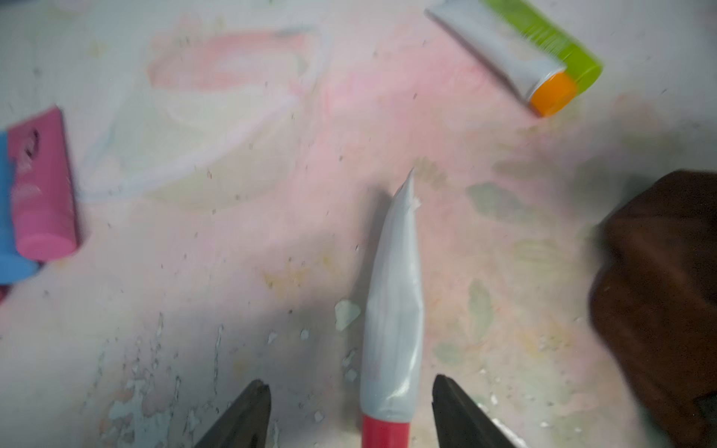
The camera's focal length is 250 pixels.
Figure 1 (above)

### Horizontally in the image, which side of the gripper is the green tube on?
right

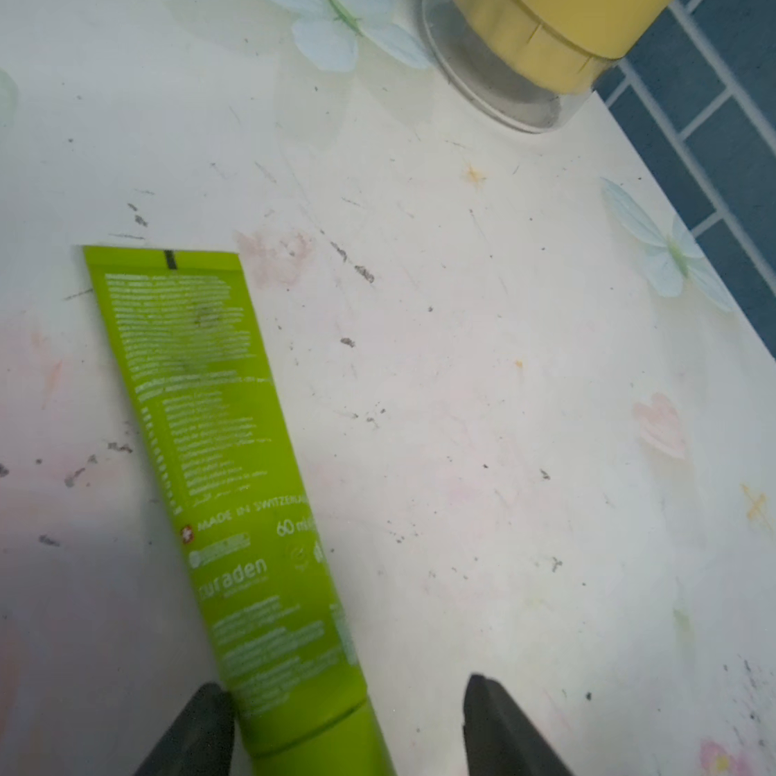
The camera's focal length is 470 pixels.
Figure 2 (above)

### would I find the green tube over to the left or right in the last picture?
left

